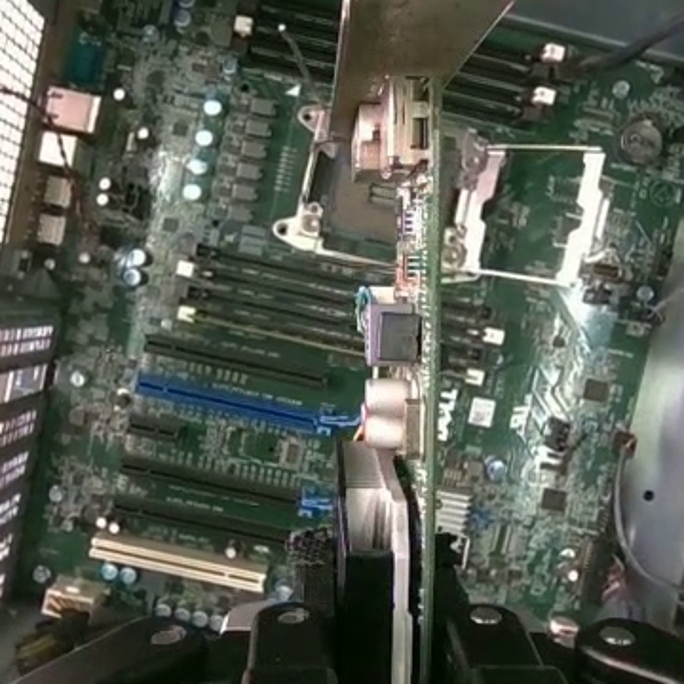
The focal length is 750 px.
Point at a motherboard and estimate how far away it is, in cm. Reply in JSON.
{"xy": [213, 253], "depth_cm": 36.0}
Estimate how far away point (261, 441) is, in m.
0.371
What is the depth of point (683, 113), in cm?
36.8
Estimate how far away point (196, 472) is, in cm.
37.0
